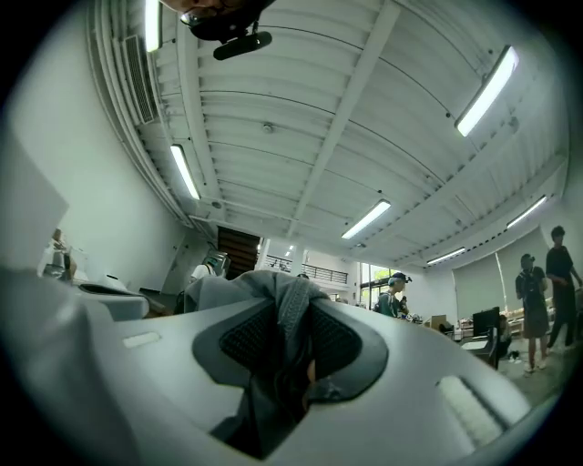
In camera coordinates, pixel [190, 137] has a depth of five feet.
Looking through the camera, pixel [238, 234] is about twelve feet away.
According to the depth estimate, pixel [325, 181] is six feet from the camera.
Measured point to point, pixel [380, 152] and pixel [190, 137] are eight feet apart.
